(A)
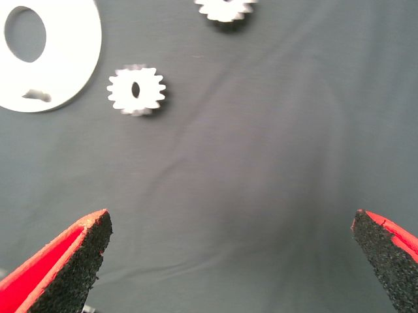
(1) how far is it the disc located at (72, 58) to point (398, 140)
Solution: about 0.295 metres
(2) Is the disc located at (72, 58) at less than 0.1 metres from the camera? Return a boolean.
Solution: false
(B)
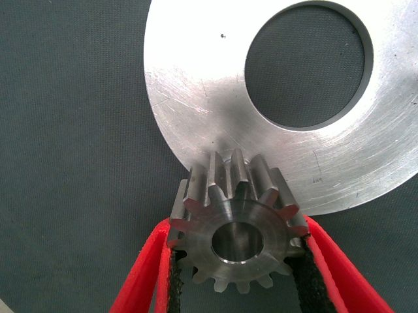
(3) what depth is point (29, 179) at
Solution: about 0.139 metres
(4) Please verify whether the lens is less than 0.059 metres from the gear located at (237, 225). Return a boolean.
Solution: false
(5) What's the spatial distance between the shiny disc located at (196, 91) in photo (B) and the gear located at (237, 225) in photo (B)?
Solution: about 0.060 metres
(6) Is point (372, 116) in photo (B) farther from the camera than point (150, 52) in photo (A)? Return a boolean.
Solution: false
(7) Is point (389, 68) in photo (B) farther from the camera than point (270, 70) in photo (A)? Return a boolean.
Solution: false
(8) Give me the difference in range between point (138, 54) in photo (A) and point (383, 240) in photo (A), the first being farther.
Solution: about 0.144 metres
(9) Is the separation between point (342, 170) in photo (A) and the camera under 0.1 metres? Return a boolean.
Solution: false
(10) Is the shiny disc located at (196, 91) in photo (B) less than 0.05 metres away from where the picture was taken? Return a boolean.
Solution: false
